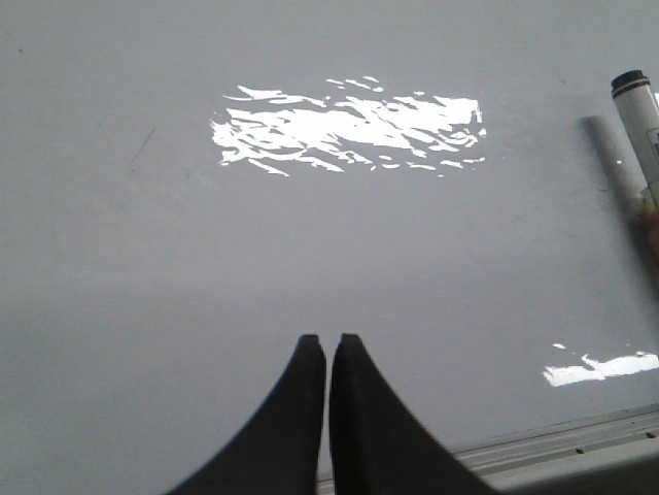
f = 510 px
Operator: What's the z-distance of the spot at pixel <370, 334> from the camera, in mm?
Robot: It's 197 millimeters away.
Operator: In this picture, how far from the camera is the marker pen located at <638, 124>, in mm?
Robot: Roughly 229 millimeters from the viewpoint.
Operator: Which object lies further away from the lens, the spot at pixel <65, 446> or the spot at pixel <289, 53>?
Robot: Probably the spot at pixel <289, 53>.
